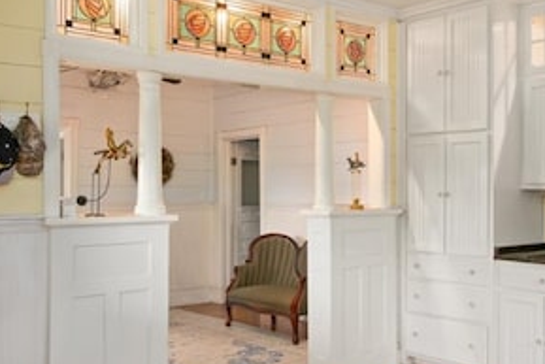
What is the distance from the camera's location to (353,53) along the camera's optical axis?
510 cm

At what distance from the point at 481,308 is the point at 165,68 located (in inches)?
102

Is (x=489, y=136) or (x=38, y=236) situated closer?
(x=38, y=236)

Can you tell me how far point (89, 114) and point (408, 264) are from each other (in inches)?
157

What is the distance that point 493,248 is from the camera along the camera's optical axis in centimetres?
462

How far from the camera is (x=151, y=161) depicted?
4159 millimetres

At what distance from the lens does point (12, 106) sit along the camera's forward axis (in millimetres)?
3634

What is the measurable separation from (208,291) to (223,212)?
94cm

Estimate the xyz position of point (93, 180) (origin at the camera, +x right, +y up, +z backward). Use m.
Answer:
(-1.83, 0.01, -7.59)

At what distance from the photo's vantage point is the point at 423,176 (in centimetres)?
512

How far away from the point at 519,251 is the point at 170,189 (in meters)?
4.39

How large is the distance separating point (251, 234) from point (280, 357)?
2.96 meters

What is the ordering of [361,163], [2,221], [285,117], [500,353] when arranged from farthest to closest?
[285,117] → [361,163] → [500,353] → [2,221]

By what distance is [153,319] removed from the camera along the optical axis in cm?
402

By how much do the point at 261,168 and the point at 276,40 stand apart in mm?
3331

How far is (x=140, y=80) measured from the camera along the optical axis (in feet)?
13.5

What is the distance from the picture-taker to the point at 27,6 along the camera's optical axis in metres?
3.68

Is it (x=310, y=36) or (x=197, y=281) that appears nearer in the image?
(x=310, y=36)

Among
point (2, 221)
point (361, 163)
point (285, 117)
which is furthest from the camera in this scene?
point (285, 117)

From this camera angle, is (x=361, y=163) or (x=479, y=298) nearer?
(x=479, y=298)

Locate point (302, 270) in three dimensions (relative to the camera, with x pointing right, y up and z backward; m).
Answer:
(0.29, -0.82, -6.46)

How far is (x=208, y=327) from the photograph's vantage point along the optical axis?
22.4 ft

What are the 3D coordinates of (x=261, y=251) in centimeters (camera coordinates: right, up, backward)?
(-10, -70, -705)
